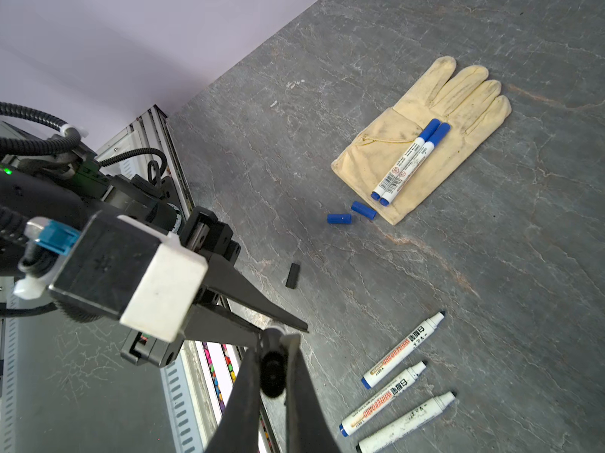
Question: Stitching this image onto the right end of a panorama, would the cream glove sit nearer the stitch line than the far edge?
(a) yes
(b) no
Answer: b

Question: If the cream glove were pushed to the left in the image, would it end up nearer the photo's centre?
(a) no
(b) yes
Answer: b

